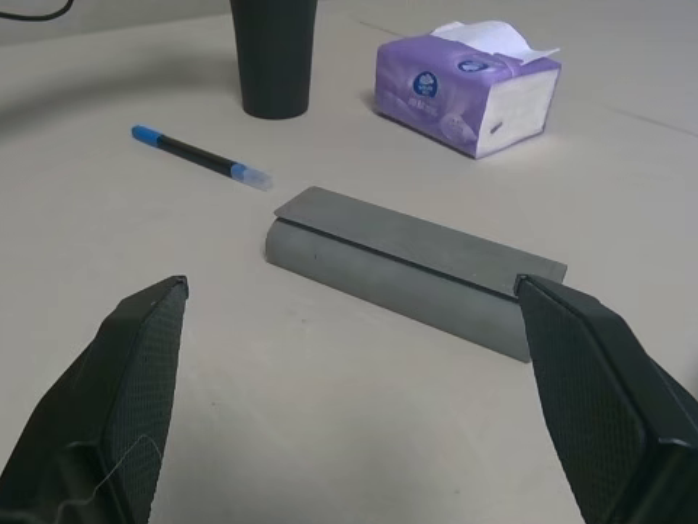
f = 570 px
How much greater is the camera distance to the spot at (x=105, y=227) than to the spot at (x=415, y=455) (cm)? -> 11.9 cm
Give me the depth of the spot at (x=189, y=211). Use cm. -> 38.5 cm
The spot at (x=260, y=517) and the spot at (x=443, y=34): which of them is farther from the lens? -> the spot at (x=443, y=34)
